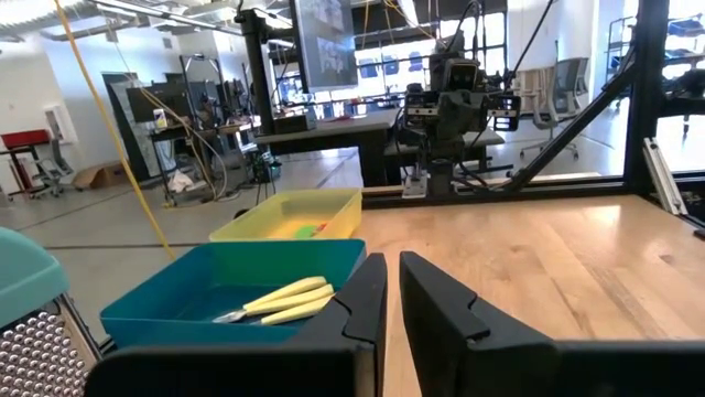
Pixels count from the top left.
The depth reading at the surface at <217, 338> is 1.1 feet.
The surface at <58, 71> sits 17.2 feet from the camera.
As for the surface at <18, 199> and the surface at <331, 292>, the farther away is the surface at <18, 199>.
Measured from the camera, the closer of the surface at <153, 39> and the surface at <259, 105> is the surface at <259, 105>.
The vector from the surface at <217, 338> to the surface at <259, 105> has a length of 3.2 feet.
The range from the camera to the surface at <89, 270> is 9.3 feet.
